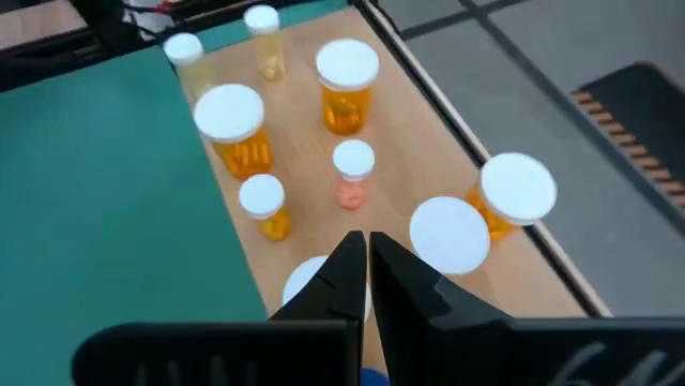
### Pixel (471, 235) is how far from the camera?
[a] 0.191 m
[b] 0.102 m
[a]

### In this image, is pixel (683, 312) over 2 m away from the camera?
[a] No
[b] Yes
[a]

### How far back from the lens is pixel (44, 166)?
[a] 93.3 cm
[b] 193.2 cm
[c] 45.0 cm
[c]

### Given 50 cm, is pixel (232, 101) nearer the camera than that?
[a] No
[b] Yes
[b]

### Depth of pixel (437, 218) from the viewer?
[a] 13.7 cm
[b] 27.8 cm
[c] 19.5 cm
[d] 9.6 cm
[c]

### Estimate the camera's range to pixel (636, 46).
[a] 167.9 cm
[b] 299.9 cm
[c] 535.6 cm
[a]

